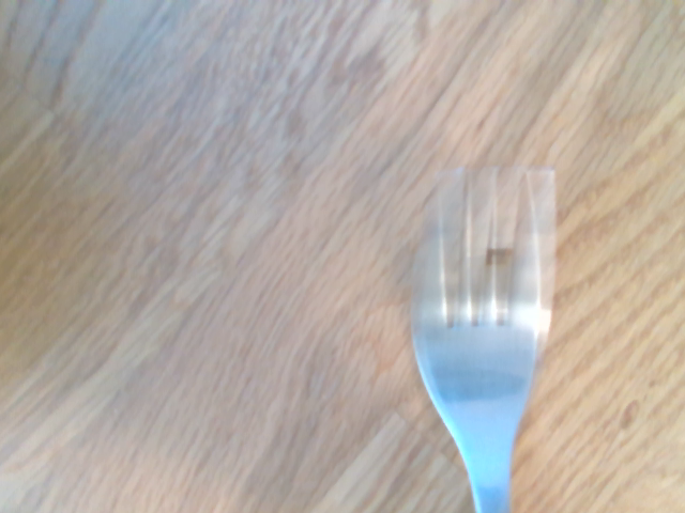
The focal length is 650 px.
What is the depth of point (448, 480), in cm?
14.7
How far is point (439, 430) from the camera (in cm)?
14.8
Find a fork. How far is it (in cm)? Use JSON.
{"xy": [487, 342], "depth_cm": 14.3}
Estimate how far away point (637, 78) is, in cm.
15.1
